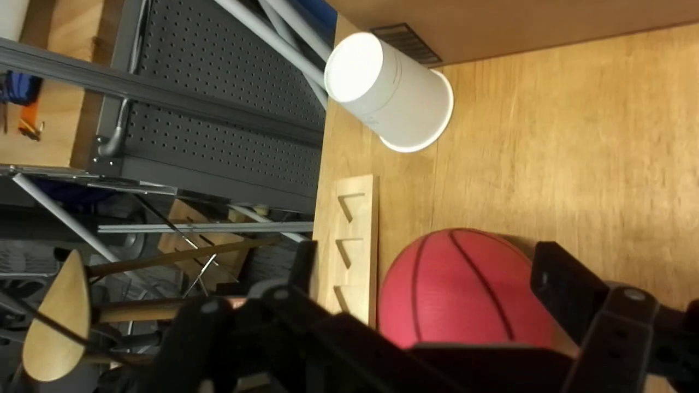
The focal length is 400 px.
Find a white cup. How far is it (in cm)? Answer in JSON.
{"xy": [394, 93], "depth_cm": 33.1}
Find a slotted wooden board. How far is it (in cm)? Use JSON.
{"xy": [221, 273], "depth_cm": 164.9}
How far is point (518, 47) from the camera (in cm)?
34.7
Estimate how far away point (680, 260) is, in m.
0.269
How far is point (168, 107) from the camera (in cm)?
85.2
